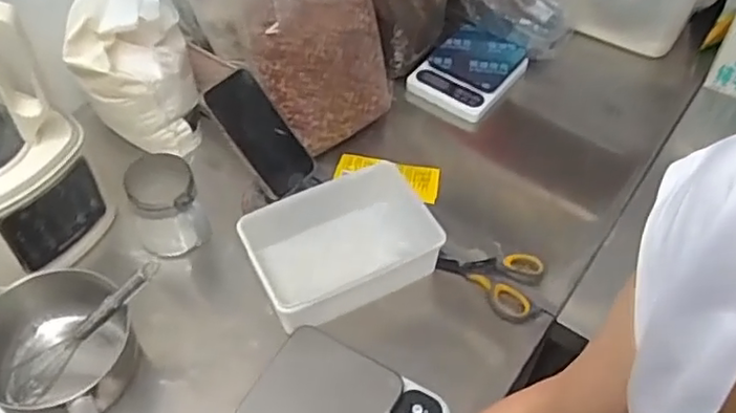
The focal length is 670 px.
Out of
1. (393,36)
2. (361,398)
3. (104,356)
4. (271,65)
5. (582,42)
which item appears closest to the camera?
(361,398)

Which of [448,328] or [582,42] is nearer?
[448,328]

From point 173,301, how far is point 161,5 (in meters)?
0.396

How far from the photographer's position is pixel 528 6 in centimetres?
108.8

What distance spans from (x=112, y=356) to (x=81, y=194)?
7.75 inches

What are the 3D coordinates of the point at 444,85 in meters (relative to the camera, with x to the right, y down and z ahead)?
(0.120, -0.191, 1.052)

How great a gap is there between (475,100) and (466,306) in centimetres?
36.4

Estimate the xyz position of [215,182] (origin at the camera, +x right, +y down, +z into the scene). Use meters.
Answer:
(-0.218, -0.034, 0.956)

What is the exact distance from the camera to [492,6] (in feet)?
3.560

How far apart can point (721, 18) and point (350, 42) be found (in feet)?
2.123

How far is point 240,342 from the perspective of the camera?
2.554ft

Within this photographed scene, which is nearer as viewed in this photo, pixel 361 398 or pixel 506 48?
pixel 361 398

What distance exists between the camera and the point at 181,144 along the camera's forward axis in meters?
0.955

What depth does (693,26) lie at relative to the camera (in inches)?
44.54

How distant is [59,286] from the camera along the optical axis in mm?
741

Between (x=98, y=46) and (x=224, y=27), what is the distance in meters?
0.162

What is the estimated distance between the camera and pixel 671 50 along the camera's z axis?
113.5 centimetres

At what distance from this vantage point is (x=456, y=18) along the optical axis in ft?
3.659

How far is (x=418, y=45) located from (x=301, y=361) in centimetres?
57.6

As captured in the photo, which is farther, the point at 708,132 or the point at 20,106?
the point at 708,132

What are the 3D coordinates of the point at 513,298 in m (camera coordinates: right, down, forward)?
(0.179, 0.113, 0.822)

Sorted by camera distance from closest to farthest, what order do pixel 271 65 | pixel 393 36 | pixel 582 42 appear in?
pixel 271 65, pixel 393 36, pixel 582 42

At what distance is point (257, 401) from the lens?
27.24 inches
